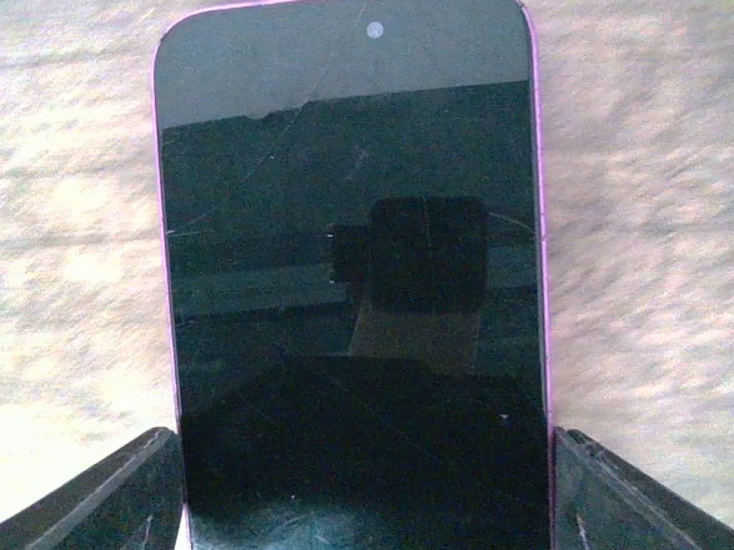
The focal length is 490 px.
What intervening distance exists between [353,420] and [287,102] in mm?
59

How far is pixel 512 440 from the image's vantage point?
0.087m

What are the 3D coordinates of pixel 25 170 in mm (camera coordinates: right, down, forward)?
(-75, -23, 105)

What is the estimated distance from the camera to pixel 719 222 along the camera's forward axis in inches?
3.74

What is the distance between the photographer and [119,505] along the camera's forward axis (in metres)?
0.070

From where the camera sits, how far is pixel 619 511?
6.9 centimetres

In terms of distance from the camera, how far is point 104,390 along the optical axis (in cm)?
10.4

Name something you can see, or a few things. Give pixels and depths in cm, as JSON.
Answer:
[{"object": "dark-screened phone", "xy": [353, 296], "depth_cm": 8.8}]

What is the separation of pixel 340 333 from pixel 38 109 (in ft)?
0.274

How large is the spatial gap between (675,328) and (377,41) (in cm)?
7.9

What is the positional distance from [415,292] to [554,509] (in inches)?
1.91

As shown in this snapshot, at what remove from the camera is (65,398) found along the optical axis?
10.5 centimetres

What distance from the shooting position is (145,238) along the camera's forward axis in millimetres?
103

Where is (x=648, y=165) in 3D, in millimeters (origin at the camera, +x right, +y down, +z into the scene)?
(55, -21, 96)

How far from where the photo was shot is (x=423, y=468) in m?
0.087
